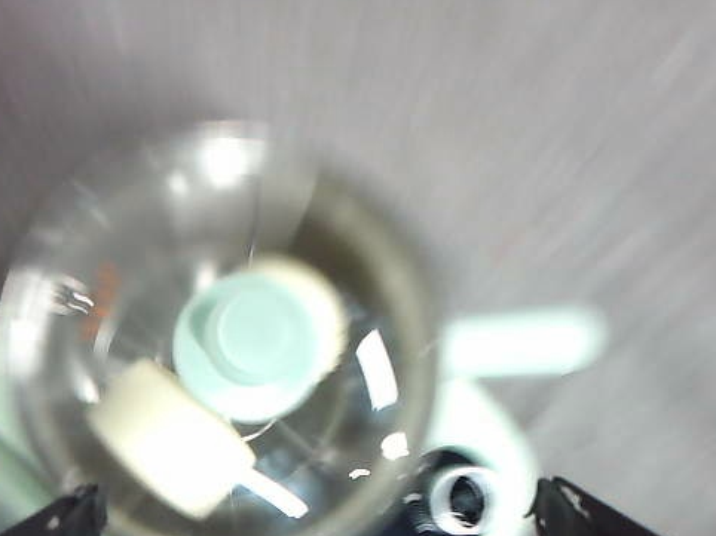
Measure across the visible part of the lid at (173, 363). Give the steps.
Actual size ≈ 15.0 cm
Opposite edges: (21, 411), (426, 286)
Size in pixels = √((426 - 21)² + (411 - 286)²) = 424 px
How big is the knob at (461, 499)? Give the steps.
Actual size ≈ 3.3 cm
Opposite edges: (461, 465), (461, 535)
Size in pixels = 535 - 465 = 70 px
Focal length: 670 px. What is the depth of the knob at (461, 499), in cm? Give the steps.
Distance from the camera = focal length · actual size / size in pixels = 670 · 3.3 / 70 = 31.6 cm
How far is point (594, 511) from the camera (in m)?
0.104
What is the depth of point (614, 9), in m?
0.473
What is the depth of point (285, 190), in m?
0.245
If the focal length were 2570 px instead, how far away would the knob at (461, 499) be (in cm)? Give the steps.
Distance from the camera = focal length · actual size / size in pixels = 2570 · 3.3 / 70 = 121.2 cm
